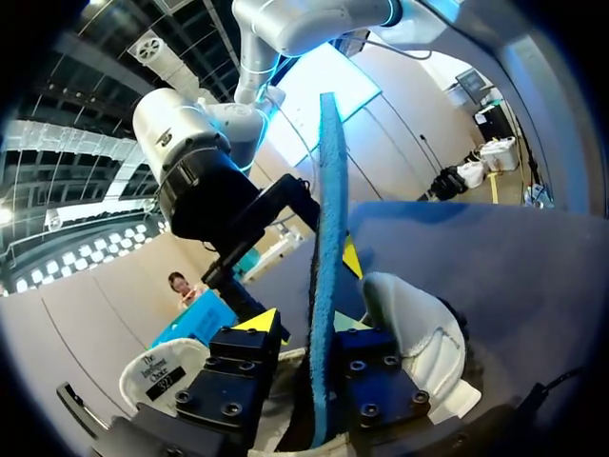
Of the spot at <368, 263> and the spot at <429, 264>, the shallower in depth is the spot at <429, 264>.
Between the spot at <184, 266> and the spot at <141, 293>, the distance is 779mm.
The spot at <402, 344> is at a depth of 71mm.
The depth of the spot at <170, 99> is 181mm.
